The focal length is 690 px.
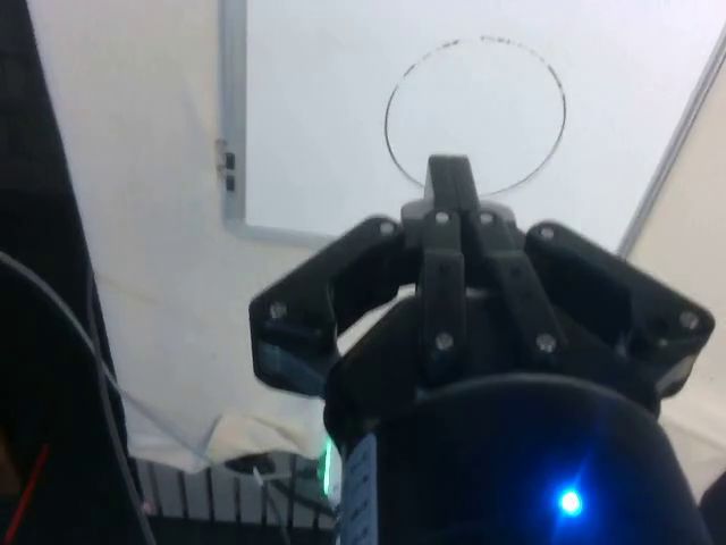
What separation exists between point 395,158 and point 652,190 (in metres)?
0.24

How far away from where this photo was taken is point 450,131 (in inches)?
23.47

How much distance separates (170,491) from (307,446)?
276mm

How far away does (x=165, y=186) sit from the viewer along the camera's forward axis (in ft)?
2.17

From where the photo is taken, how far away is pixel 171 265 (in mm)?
727

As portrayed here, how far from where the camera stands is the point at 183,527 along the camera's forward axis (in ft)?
3.54

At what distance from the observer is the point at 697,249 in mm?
680

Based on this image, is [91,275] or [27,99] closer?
[91,275]

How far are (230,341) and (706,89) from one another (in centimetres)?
54.2

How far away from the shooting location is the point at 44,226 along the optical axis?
167.3 centimetres

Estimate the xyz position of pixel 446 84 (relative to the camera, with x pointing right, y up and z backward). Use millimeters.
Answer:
(67, 164, -567)

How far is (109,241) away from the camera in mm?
709

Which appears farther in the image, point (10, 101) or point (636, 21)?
point (10, 101)

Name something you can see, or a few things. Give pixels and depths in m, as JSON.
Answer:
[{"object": "thin black circle", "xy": [478, 114], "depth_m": 0.584}]

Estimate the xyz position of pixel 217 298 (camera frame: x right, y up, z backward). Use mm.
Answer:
(-162, -15, -757)

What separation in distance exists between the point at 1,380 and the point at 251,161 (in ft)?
2.55

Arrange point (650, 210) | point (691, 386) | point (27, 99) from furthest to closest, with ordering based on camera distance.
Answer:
point (27, 99) → point (691, 386) → point (650, 210)

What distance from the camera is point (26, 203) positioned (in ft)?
5.36
